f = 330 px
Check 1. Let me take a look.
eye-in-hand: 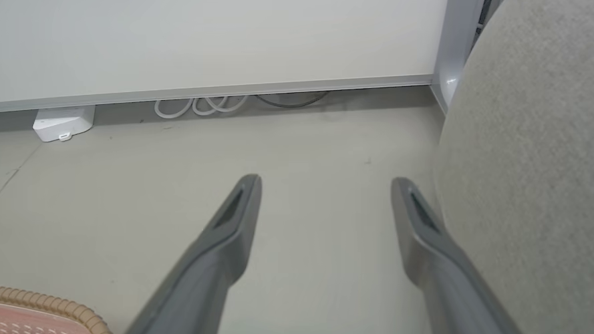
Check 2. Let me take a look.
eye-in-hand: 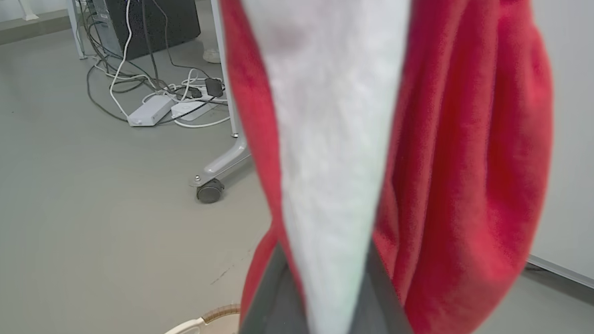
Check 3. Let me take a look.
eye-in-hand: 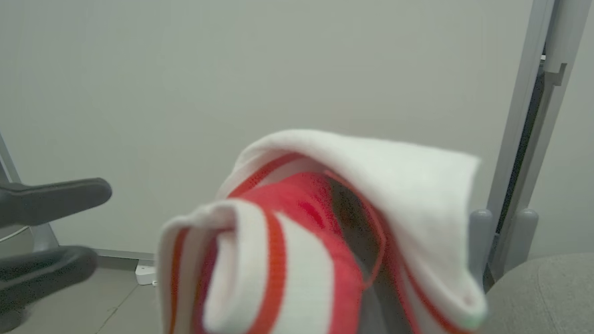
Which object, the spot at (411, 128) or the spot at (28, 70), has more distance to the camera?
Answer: spot at (28, 70)
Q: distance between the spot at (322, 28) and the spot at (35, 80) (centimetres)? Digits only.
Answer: 53.3
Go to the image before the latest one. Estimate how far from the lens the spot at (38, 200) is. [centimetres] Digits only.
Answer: 87.3
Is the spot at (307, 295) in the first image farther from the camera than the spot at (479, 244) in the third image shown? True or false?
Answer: false
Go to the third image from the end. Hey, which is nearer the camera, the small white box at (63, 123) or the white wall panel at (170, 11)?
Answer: white wall panel
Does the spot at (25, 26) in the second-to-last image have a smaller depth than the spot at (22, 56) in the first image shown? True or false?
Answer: false
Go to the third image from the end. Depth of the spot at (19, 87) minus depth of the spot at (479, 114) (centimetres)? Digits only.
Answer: 36.7
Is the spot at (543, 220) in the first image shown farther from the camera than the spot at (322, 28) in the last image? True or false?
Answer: false
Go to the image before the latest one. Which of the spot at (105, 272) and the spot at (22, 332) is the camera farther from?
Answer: spot at (105, 272)
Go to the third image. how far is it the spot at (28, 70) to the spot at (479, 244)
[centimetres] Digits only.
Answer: 89.7
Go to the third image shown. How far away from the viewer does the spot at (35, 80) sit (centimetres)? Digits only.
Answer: 62.6
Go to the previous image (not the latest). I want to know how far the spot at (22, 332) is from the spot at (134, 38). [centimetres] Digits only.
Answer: 143.1
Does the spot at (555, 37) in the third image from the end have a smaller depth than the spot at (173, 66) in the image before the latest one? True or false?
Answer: true
